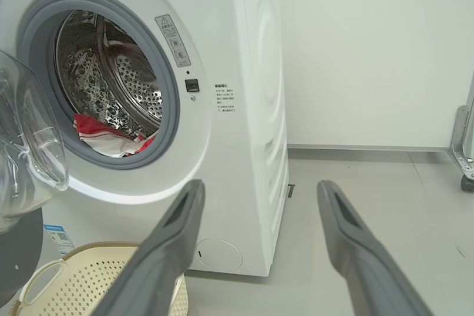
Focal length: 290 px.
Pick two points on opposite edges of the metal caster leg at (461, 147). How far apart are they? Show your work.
True size ≈ 23.8 cm
Edges: (456, 113), (469, 190)
Size in pixels = √((469 − 456)² + (190 − 113)²) = 78 px
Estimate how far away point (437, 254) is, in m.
0.638
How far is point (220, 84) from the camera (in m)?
0.420
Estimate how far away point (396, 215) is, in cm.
76.6
